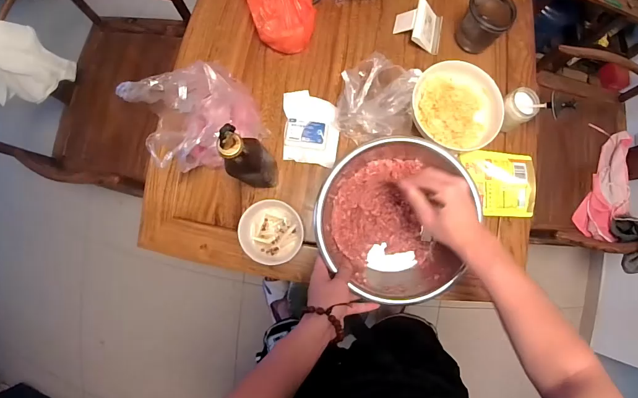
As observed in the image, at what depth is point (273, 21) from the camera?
25.97 inches

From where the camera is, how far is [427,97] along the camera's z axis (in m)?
0.67

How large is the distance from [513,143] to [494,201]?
13.4cm

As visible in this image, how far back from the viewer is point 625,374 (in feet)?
3.29

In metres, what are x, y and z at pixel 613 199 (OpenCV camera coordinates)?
(0.963, 0.034, 0.986)

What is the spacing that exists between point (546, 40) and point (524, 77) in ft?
3.24

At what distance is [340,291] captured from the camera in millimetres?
534

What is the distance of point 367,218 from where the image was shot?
2.210 ft

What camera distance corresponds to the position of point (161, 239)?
0.72m

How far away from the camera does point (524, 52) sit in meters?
0.72

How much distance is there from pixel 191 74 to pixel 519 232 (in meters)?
0.67

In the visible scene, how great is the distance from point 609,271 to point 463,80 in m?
1.22

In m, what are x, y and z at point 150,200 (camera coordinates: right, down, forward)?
(-0.340, 0.012, 0.714)

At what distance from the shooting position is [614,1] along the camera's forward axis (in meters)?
0.85

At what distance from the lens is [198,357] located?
1.50m

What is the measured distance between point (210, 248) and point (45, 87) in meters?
0.70

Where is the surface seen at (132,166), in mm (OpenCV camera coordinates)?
(-579, -82, 1075)
